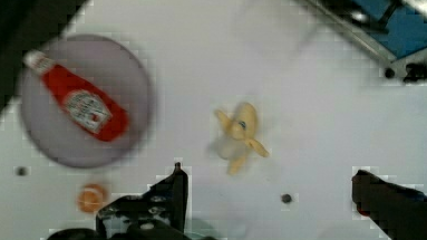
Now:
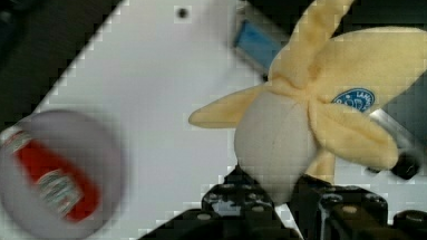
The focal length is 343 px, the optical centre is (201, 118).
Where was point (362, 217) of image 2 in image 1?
on the gripper
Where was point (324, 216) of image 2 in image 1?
on the gripper
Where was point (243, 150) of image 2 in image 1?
moved
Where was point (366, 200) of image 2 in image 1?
on the gripper
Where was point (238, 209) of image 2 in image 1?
on the gripper
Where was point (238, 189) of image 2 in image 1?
on the gripper
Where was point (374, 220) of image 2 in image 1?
on the gripper
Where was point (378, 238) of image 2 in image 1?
on the gripper
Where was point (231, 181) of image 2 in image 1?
on the gripper
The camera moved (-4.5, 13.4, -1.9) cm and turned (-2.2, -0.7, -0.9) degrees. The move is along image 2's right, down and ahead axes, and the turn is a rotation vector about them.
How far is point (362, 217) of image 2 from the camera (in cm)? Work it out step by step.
Same point in image 1: it moves with the camera, so can't triangulate
Depth by eye ≈ 10.9 cm
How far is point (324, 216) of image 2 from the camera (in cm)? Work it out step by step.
Same point in image 1: it moves with the camera, so can't triangulate
Depth by eye ≈ 12.3 cm
